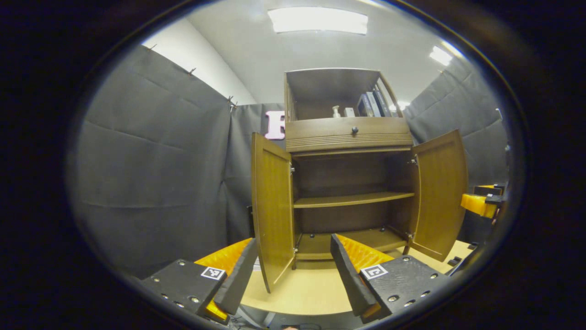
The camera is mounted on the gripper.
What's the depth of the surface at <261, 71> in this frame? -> 72.3 in
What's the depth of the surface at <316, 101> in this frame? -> 41.2 in
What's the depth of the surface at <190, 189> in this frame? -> 32.3 in
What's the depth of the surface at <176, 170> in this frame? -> 29.6 in
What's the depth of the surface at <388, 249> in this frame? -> 18.9 in
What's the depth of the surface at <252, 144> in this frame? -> 13.5 in
